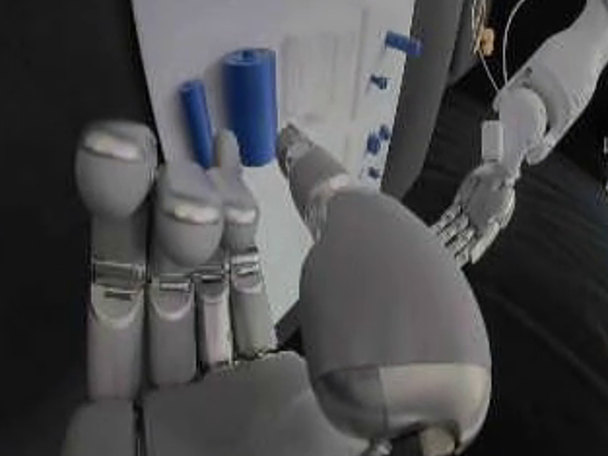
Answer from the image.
the blue cylinder near column 249, row 74 - width	1.3 inches
